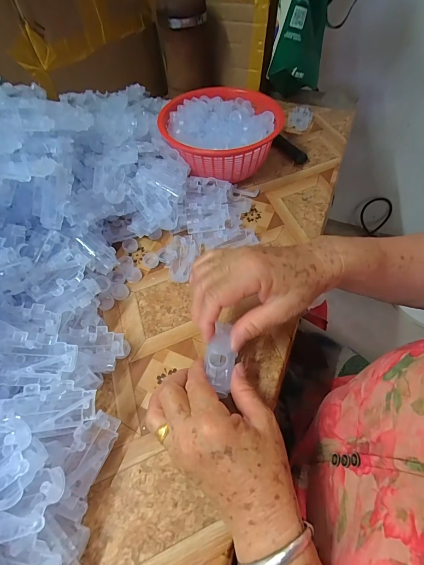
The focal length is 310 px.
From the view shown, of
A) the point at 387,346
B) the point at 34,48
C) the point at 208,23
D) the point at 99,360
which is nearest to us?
the point at 99,360

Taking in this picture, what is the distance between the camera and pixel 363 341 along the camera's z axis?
116.4 cm

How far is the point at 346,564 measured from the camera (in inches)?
8.57

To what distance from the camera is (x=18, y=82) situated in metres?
0.446

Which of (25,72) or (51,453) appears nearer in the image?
(51,453)

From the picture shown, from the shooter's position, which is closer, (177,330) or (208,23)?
(177,330)

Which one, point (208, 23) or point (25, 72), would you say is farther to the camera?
point (208, 23)

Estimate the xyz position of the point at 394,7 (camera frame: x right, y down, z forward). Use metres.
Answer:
(0.385, -0.579, 0.646)

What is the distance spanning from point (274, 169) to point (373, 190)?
0.987 m

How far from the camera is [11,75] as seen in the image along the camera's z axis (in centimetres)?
43.9

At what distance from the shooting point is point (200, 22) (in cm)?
58.0

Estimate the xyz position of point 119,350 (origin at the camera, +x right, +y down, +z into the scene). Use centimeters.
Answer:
(-9.4, 7.0, 31.4)

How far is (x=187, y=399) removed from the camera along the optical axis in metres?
0.260

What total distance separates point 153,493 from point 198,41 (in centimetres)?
74.1

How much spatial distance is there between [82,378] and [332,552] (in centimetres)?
25.3

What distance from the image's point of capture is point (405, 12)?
68.3 centimetres

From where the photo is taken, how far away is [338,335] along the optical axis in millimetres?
1171

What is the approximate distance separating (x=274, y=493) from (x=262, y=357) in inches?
5.14

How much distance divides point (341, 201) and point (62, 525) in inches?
55.74

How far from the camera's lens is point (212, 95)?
1.785ft

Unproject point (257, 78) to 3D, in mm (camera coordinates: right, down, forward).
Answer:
(103, -464, 697)

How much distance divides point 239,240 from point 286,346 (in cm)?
15.6

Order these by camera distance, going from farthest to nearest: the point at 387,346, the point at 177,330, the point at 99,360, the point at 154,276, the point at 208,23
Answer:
the point at 387,346, the point at 208,23, the point at 154,276, the point at 177,330, the point at 99,360
